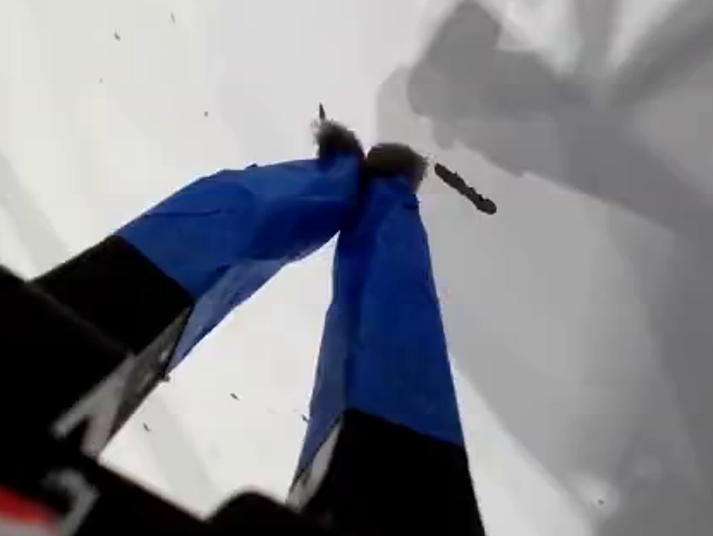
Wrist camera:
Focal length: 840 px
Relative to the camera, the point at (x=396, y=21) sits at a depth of 169 mm.
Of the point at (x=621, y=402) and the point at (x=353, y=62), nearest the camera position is the point at (x=621, y=402).
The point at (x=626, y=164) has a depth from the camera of 141 mm.
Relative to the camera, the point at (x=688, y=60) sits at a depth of 129 mm.
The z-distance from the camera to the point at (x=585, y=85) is 142 mm.
